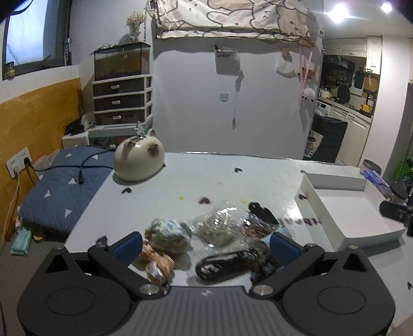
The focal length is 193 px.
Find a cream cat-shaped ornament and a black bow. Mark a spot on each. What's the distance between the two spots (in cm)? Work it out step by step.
Cream cat-shaped ornament: at (139, 162), depth ~ 51.7 cm
Black bow: at (263, 214), depth ~ 41.0 cm
Offset in the image plane ~ 34.0 cm
Depth offset = 51.7 - 41.0 = 10.7 cm
Straight-line distance = sqrt(offset in the image plane**2 + depth offset**2) = sqrt(34.0**2 + 10.7**2) = 35.6 cm
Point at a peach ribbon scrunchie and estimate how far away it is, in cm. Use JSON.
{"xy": [157, 261], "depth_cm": 30.1}
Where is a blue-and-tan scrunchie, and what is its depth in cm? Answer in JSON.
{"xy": [167, 234], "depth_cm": 31.4}
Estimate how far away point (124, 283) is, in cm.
6.2
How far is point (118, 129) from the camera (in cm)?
95.1
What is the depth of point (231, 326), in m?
0.04
